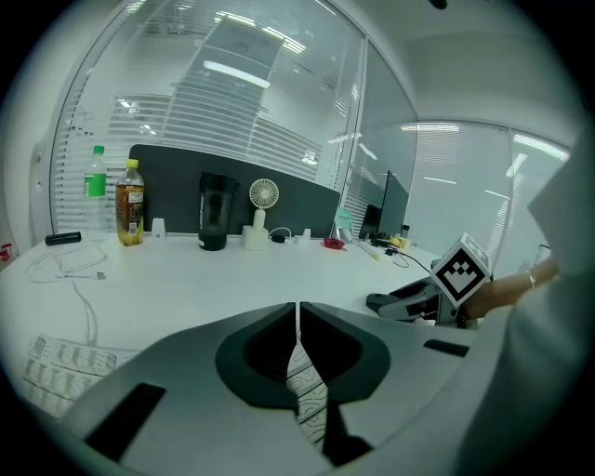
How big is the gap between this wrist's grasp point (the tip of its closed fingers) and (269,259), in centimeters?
27.3

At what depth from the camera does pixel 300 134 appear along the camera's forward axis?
20.57 inches

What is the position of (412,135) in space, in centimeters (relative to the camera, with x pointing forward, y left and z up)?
(114.9, -135.8, 117.7)

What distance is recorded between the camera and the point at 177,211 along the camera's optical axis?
1.055 feet

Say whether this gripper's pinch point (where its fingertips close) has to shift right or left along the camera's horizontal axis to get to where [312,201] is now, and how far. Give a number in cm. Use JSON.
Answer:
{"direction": "right", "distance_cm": 6.1}

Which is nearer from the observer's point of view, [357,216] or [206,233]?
[206,233]

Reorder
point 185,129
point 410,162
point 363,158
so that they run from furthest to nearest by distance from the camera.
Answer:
point 410,162 → point 363,158 → point 185,129

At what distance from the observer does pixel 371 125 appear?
0.71 metres

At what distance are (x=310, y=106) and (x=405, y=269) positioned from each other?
85.0 centimetres

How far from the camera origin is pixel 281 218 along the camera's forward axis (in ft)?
1.71

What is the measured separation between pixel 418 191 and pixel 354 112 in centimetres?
131.9

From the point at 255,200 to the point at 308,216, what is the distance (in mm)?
258

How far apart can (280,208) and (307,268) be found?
24.5cm

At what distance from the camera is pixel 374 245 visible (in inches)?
27.62

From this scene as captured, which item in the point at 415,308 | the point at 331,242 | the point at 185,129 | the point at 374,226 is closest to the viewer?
the point at 415,308

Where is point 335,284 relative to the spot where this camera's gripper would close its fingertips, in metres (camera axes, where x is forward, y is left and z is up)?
(0.209, -0.085, -0.063)

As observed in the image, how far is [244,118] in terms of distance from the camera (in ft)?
1.28

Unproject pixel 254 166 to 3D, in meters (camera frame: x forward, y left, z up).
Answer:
(0.403, 0.131, 0.215)

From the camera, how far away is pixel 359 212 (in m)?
0.85

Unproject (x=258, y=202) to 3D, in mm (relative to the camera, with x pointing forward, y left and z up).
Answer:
(403, 111, 99)

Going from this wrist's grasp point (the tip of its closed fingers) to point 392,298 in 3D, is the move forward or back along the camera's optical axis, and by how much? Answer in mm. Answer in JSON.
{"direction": "forward", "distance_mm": 115}

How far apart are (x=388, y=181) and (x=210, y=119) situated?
873 millimetres

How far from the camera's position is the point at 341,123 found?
61.7cm

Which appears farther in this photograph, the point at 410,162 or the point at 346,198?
the point at 410,162

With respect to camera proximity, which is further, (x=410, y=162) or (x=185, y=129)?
(x=410, y=162)

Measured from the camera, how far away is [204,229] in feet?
1.03

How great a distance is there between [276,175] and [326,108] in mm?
485
